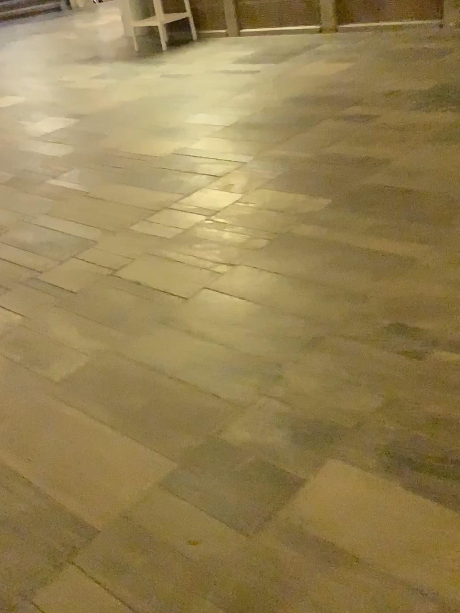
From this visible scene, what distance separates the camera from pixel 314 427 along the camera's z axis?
1.81 m

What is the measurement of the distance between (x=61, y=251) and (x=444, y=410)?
191cm

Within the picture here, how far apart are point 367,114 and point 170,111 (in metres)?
1.48

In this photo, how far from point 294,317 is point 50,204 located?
1.88 m

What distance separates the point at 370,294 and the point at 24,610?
1.40 m

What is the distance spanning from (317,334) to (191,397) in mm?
451

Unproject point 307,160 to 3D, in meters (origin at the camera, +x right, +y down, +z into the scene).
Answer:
(0.39, -0.74, 3.58)

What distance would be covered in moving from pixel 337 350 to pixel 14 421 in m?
0.96

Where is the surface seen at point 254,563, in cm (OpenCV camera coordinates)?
(5, 53, 148)

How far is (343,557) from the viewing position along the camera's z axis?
57.4 inches

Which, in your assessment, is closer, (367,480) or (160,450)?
(367,480)

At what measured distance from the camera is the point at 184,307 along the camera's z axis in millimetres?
2473

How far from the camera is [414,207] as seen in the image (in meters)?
2.87

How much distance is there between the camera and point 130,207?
11.2ft

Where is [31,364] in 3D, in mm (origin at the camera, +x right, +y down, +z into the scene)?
(-649, 188, 2312)

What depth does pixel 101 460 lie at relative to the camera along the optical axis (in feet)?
6.04

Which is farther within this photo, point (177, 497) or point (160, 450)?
point (160, 450)

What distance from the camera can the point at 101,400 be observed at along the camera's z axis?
207cm

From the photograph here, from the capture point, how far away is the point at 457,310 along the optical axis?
2153mm

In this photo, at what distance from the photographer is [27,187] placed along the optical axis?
3990 mm
